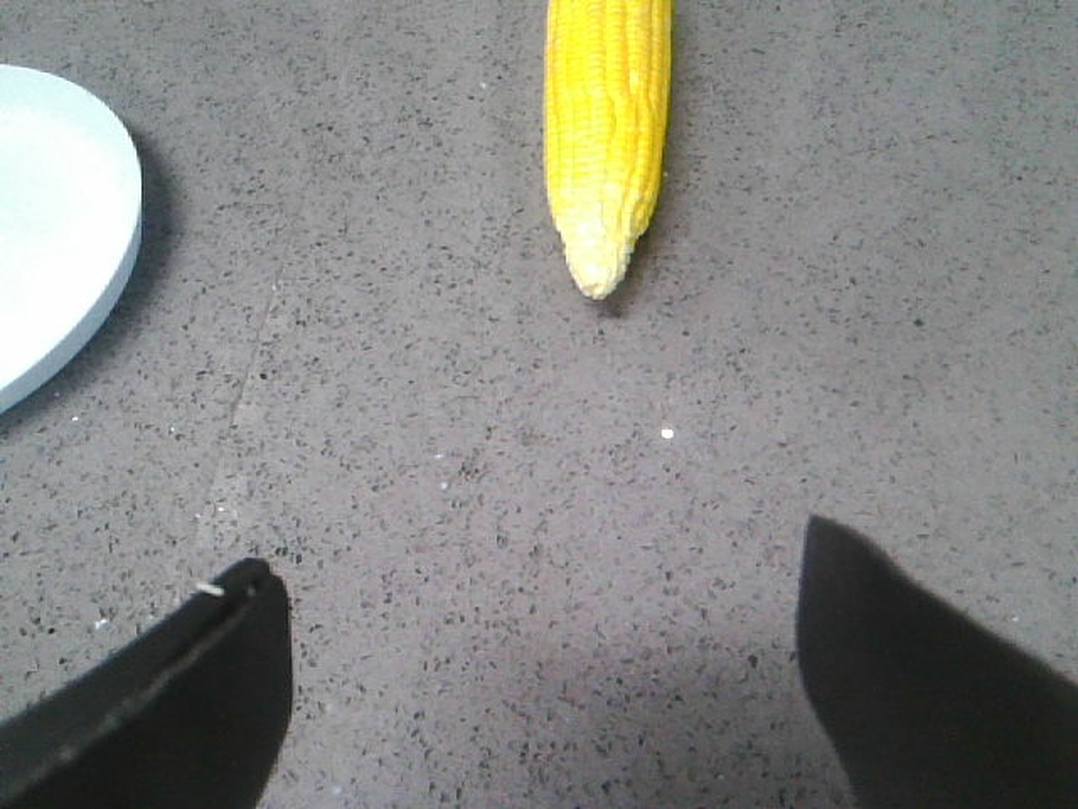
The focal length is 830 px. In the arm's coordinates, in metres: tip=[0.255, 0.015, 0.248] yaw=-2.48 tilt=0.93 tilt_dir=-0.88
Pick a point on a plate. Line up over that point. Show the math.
Plate: at (69, 159)
Spot straight below the gripper: (574, 764)
Gap right in the image: about -0.196 m
Gap up in the image: about 0.225 m
Image right, in the arm's axes = (cos(yaw), sin(yaw)) = (cos(-2.48), sin(-2.48)) = (-0.789, -0.614)
Image up, in the arm's axes = (-sin(yaw), cos(yaw)) = (0.614, -0.789)
Move = gap right * image right + gap up * image up = -0.196 * (-0.789, -0.614) + 0.225 * (0.614, -0.789) = (0.293, -0.057) m
Target = tip + move = (0.255, 0.015) + (0.293, -0.057) = (0.548, -0.042) m
Distance to move = sqrt(0.293^2 + (-0.057)^2) = 0.298 m
Lined up to begin with (within 0.02 m)? 0.298 >= 0.02, so no
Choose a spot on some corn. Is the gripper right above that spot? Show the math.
Corn: at (608, 46)
Spot straight below the gripper: (574, 764)
Gap right in the image: about 0.022 m
Gap up in the image: about 0.238 m
Image right, in the arm's axes = (cos(yaw), sin(yaw)) = (cos(-2.48), sin(-2.48)) = (-0.789, -0.614)
Image up, in the arm's axes = (-sin(yaw), cos(yaw)) = (0.614, -0.789)
Move = gap right * image right + gap up * image up = 0.022 * (-0.789, -0.614) + 0.238 * (0.614, -0.789) = (0.129, -0.201) m
Target = tip + move = (0.255, 0.015) + (0.129, -0.201) = (0.384, -0.186) m
Distance to move = sqrt(0.129^2 + (-0.201)^2) = 0.239 m
Lined up (within 0.02 m)? 0.239 >= 0.02, so no
